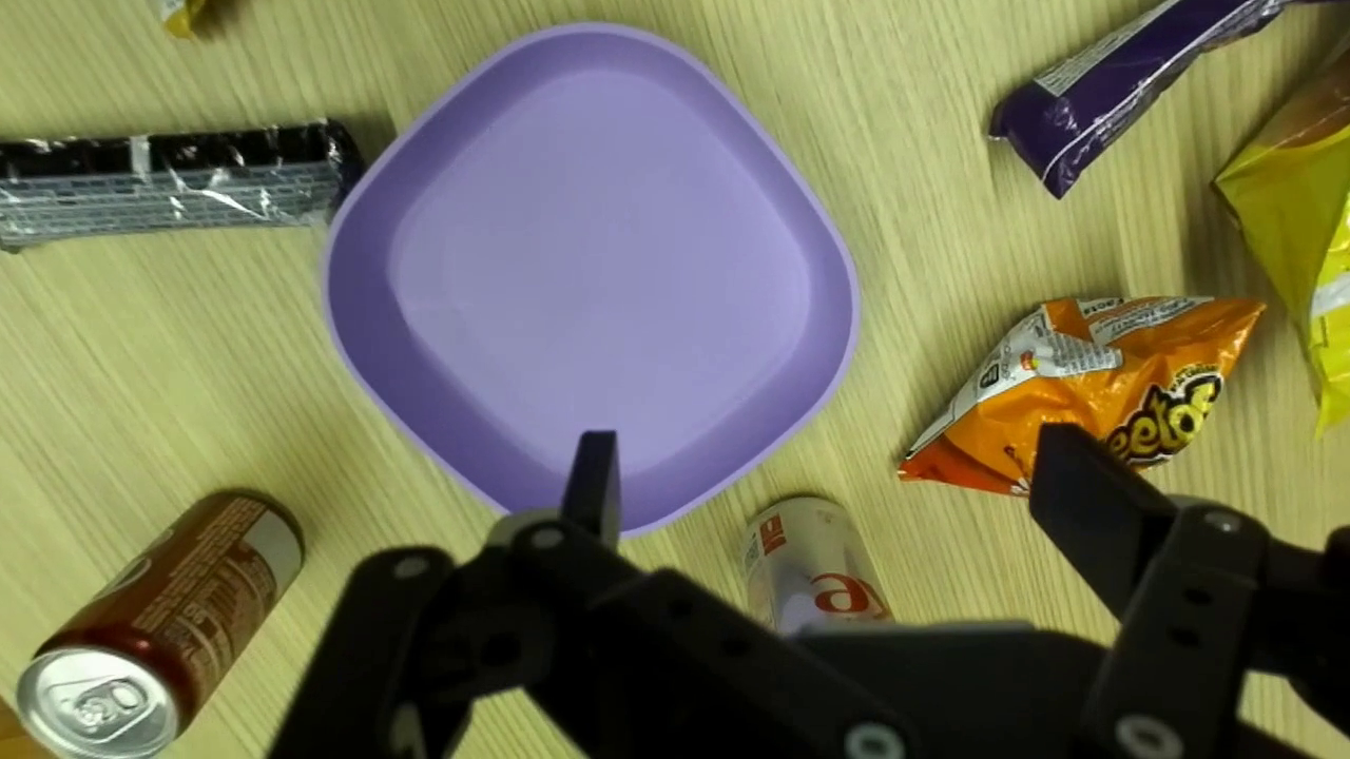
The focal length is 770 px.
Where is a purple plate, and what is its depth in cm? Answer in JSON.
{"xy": [602, 273], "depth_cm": 31.9}
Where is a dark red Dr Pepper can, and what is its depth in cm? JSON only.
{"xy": [180, 610], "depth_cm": 28.4}
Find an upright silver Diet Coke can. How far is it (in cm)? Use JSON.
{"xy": [807, 559], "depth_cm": 31.1}
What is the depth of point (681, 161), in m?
0.301
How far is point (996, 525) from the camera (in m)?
0.369
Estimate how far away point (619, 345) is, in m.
0.331
